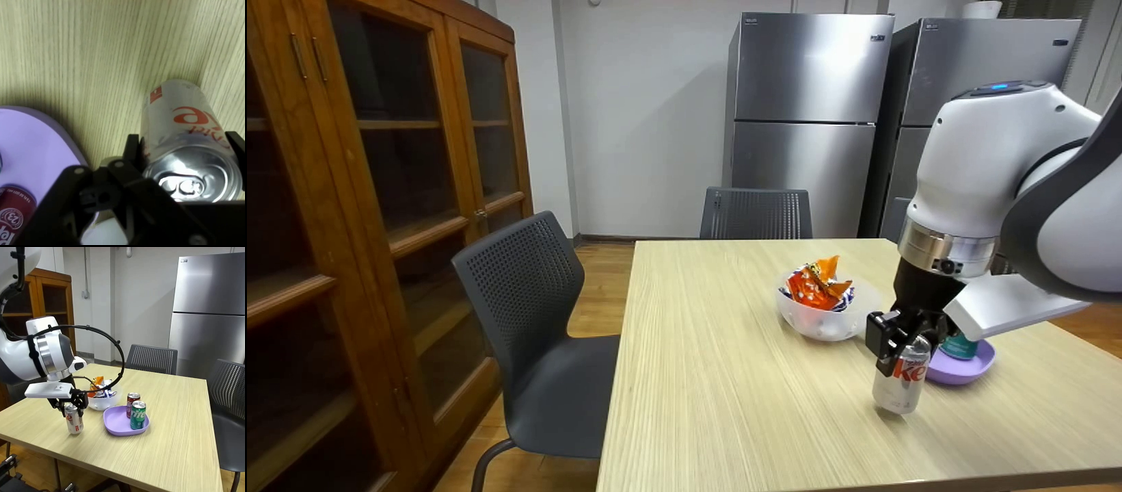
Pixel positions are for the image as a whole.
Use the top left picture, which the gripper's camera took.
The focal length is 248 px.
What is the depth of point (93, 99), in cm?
25.2
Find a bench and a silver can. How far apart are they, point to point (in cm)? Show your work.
Bench: pixel (79, 51), depth: about 22.9 cm
Silver can: pixel (188, 136), depth: about 13.3 cm
Offset across the image: about 10.8 cm
Depth offset = 22.9 - 13.3 = 9.6 cm
Total distance = sqrt(offset across the image^2 + depth offset^2) = sqrt(10.8^2 + 9.6^2) = 14.4 cm
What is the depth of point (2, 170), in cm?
31.1
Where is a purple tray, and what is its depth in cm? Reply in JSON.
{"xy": [28, 136], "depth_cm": 28.1}
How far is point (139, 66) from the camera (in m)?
0.23
